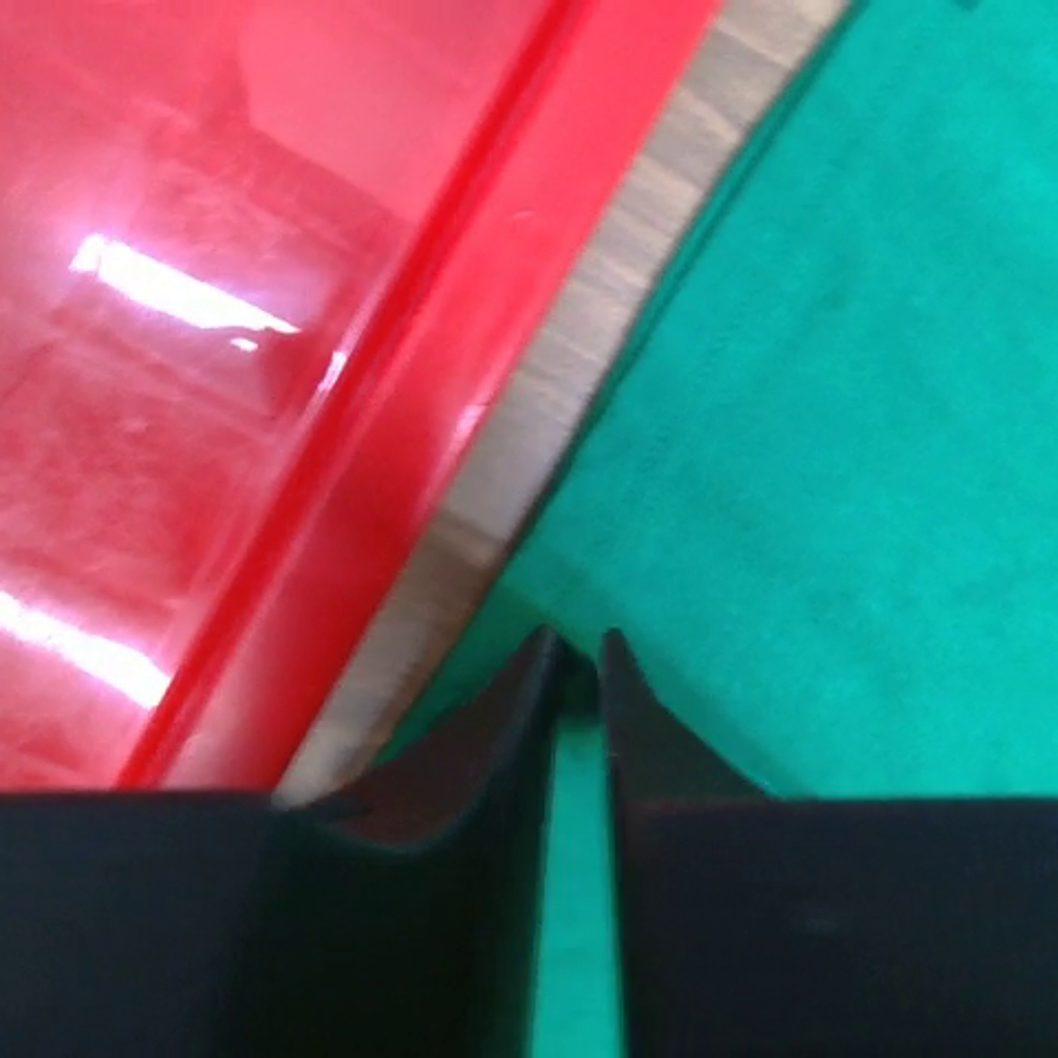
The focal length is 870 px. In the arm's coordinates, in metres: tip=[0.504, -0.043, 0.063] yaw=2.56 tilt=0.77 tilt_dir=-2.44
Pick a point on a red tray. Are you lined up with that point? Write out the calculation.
Red tray: at (124, 331)
Spot straight below the gripper: (533, 600)
Error right in the image: about -0.076 m
Error up in the image: about 0.055 m
Image right, in the arm's axes = (cos(yaw), sin(yaw)) = (cos(2.56), sin(2.56)) = (-0.836, 0.549)
Image up, in the arm's axes = (-sin(yaw), cos(yaw)) = (-0.549, -0.836)
Move = error right * image right + error up * image up = -0.076 * (-0.836, 0.549) + 0.055 * (-0.549, -0.836) = (0.033, -0.088) m
Target = tip + move = (0.504, -0.043) + (0.033, -0.088) = (0.537, -0.131) m
Length of the move = sqrt(0.033^2 + (-0.088)^2) = 0.094 m
Lined up (within 0.02 m)? 0.094 >= 0.02, so no
